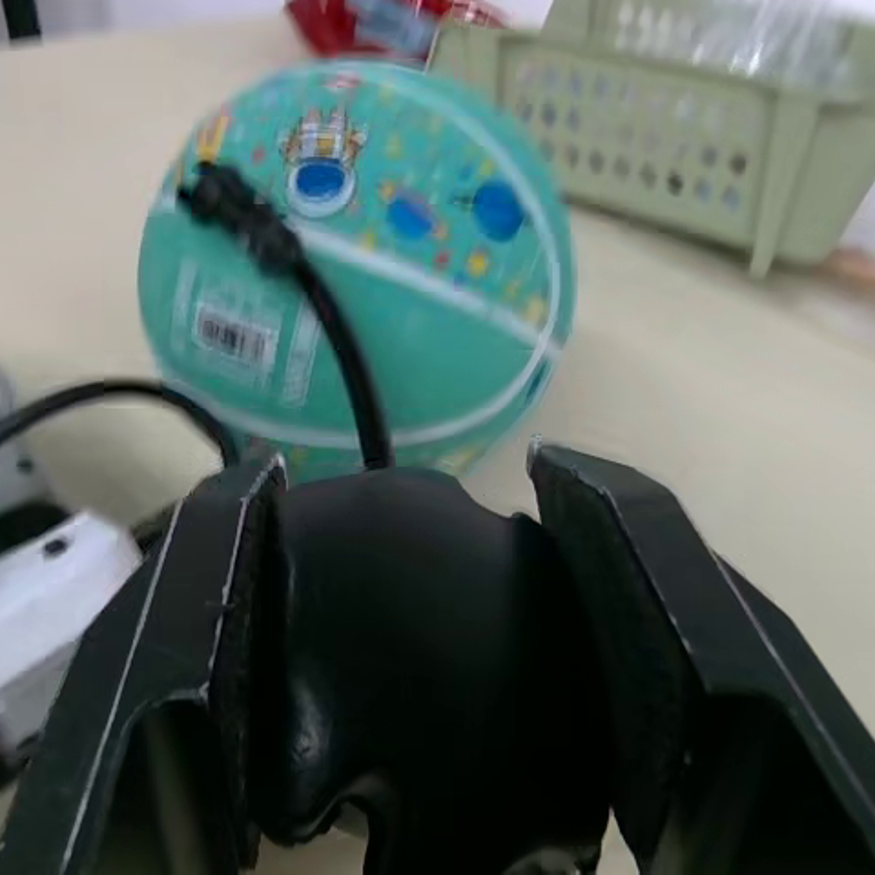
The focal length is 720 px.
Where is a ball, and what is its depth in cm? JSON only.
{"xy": [416, 192], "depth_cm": 22.0}
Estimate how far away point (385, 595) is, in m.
0.073
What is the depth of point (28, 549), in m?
0.178
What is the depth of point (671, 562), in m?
0.063
